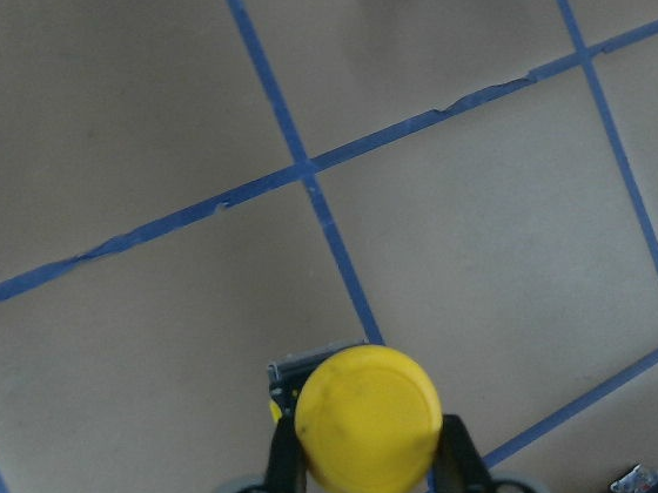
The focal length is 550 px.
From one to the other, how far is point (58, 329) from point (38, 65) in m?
0.155

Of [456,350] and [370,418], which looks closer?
[370,418]

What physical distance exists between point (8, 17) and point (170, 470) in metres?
0.285

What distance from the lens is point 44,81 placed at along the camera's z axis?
32.0cm

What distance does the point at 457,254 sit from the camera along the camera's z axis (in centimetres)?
38.8

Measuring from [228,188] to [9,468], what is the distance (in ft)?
0.680

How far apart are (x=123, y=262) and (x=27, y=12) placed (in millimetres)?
156

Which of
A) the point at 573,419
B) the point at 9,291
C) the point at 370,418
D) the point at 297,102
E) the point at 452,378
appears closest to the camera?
the point at 370,418

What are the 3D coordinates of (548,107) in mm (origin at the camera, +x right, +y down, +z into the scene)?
(163, -104, 409)

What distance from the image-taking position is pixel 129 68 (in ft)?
1.090

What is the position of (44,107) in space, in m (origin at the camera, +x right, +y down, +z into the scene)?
(-0.167, -0.082, 0.320)

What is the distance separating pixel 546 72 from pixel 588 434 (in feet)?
0.905

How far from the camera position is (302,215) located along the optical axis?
0.359m

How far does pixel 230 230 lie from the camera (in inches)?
13.65

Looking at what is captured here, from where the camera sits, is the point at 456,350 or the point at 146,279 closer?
the point at 146,279

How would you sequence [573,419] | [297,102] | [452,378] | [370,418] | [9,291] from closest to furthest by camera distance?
[370,418]
[9,291]
[297,102]
[452,378]
[573,419]

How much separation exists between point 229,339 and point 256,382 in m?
0.033

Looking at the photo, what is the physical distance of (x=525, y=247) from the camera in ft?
1.320

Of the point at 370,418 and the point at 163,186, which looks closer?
the point at 370,418

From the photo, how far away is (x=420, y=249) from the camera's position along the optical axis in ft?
1.247

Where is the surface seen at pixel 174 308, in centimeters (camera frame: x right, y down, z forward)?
(-9.5, 3.8, 33.7)

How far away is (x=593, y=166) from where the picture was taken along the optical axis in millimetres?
418

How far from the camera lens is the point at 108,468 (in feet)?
1.065
